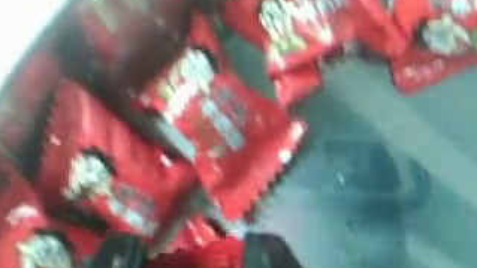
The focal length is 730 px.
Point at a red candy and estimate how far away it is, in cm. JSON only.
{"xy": [100, 169], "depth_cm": 16.4}
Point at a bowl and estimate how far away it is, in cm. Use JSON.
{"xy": [459, 214], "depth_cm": 16.8}
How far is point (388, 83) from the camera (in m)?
0.173
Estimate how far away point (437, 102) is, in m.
0.170
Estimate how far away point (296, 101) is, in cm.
17.2
